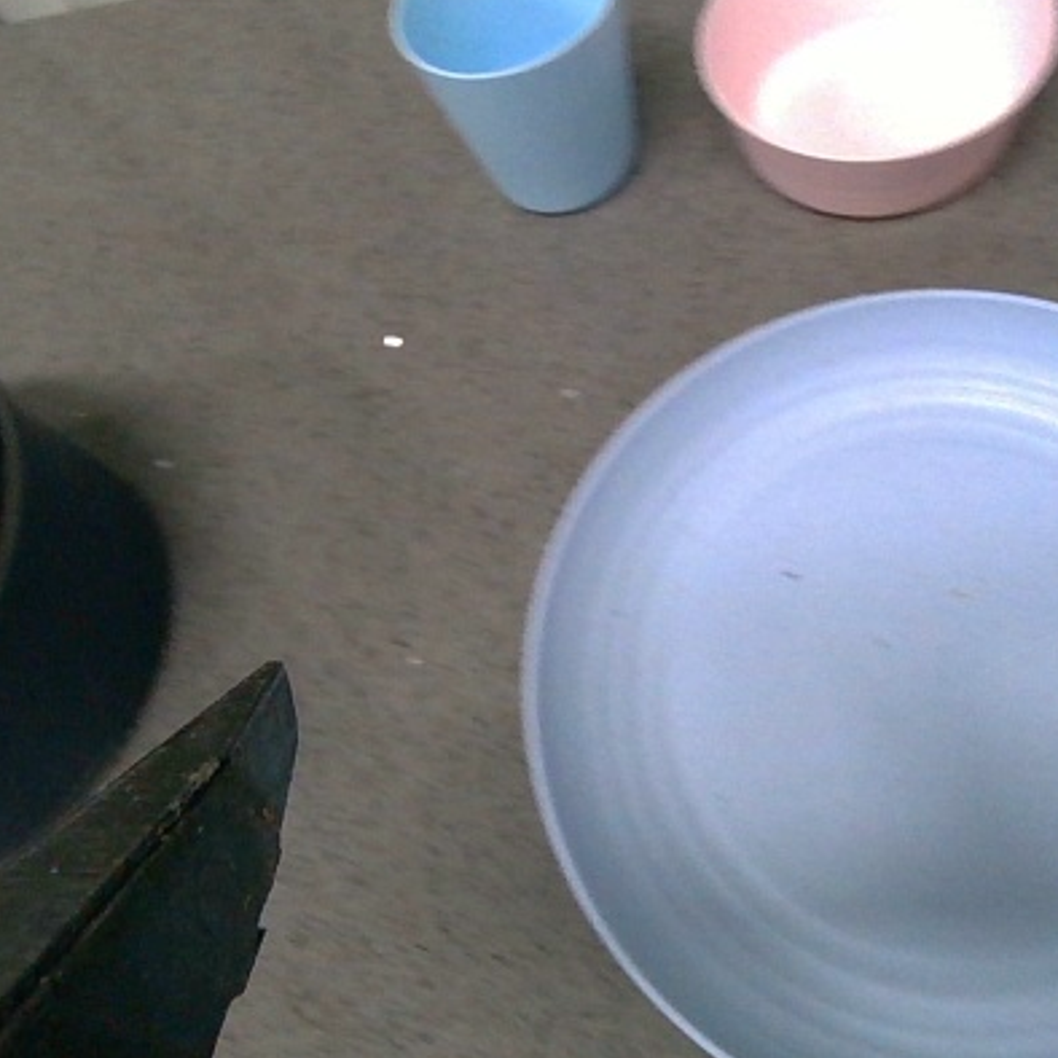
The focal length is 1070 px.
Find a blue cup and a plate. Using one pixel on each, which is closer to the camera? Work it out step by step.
Blue cup: at (508, 9), depth ~ 38.2 cm
Plate: at (879, 597), depth ~ 30.3 cm
Comparison: 30.3 < 38.2
Closer: plate
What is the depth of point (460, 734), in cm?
32.4
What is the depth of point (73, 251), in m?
0.460
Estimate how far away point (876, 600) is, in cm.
30.3
